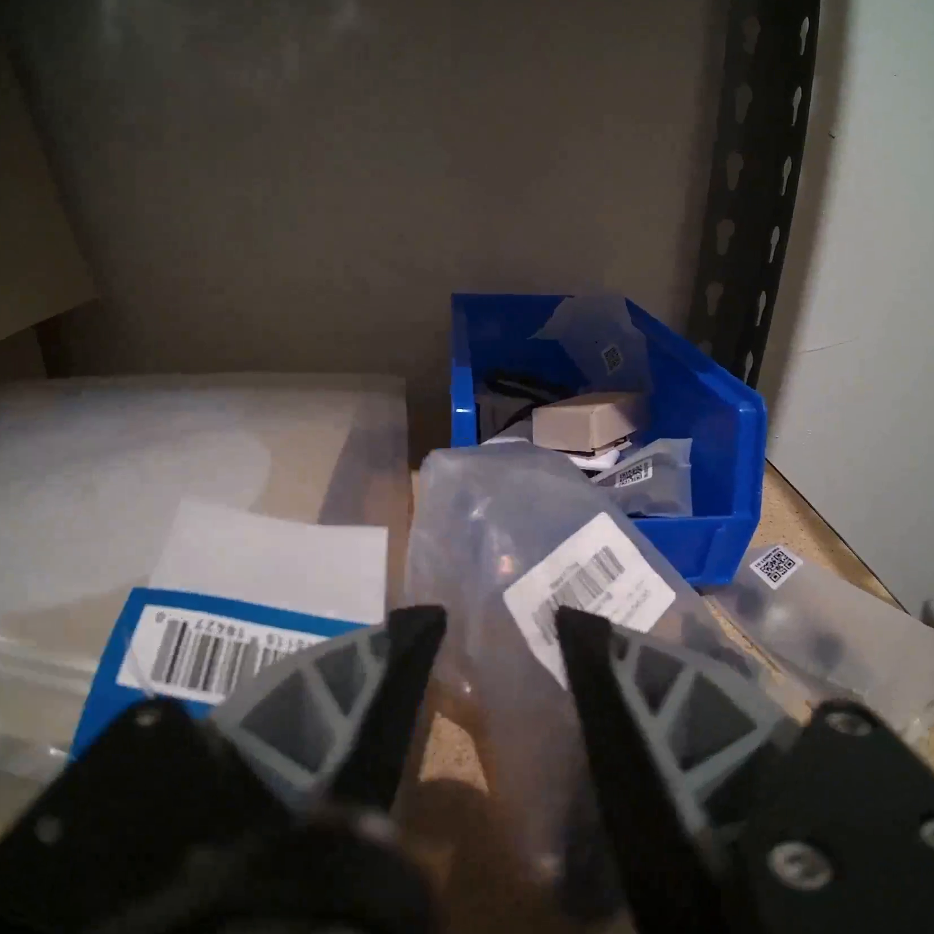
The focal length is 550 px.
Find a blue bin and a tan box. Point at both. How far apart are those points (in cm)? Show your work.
Blue bin: at (702, 403), depth ≈ 20.6 cm
Tan box: at (587, 422), depth ≈ 23.7 cm
Gap across the image ≈ 4.0 cm
Depth gap = 23.7 − 20.6 = 3.1 cm
Total distance = √(gap across the image² + depth gap²) = √(4.0² + 3.1²) = 5.1 cm
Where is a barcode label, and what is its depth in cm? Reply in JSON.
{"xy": [777, 562], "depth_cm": 18.8}
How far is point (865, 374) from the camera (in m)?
0.384
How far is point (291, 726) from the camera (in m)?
0.082
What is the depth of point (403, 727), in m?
0.092
